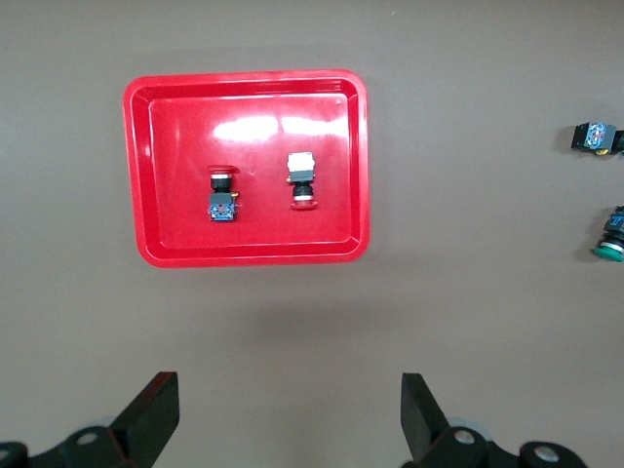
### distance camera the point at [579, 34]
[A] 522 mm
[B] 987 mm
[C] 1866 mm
[A]

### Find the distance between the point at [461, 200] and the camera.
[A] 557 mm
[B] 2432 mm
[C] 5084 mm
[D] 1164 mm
[A]

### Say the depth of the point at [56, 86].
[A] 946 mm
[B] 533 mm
[B]

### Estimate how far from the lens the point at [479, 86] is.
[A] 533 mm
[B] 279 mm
[A]

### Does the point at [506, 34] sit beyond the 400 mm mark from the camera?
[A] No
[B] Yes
[B]

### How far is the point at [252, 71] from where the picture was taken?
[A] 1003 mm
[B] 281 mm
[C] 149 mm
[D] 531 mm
[D]

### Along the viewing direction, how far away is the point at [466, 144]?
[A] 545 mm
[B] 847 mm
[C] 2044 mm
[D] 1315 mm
[A]

